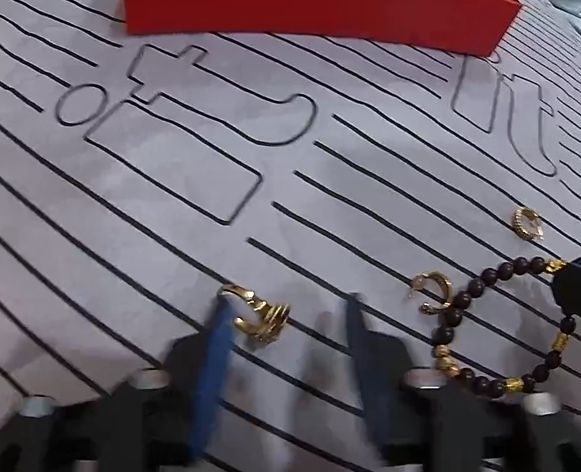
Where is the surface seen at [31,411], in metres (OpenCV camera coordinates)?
(-0.054, 0.039, 0.065)

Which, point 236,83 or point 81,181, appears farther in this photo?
point 236,83

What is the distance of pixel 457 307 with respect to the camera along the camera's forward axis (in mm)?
147

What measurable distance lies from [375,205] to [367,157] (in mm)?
25

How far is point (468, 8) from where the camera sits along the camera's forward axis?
19.3 centimetres

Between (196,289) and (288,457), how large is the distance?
66 mm

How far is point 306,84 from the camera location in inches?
7.31

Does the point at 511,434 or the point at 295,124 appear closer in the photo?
the point at 511,434

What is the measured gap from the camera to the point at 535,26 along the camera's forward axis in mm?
297

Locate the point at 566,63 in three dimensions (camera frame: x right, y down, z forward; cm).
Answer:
(25.9, -15.4, 27.5)

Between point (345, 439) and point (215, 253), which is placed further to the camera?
point (215, 253)

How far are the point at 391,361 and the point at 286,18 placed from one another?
7.10 inches

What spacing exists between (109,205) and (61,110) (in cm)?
5.9

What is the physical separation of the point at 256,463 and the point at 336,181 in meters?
0.114

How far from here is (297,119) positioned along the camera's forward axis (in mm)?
175

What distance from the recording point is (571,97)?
0.817 feet

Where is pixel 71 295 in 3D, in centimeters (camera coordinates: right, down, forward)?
(-7.6, 2.2, 12.3)

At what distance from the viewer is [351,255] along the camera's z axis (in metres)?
0.152

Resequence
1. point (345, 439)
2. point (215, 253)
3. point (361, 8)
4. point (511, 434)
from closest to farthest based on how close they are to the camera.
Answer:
point (511, 434) → point (345, 439) → point (215, 253) → point (361, 8)

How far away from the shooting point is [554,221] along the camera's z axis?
0.183 m

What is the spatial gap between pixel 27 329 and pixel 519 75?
0.329m

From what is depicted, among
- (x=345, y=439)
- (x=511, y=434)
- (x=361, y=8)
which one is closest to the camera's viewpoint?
(x=511, y=434)

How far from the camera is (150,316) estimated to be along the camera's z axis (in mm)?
127
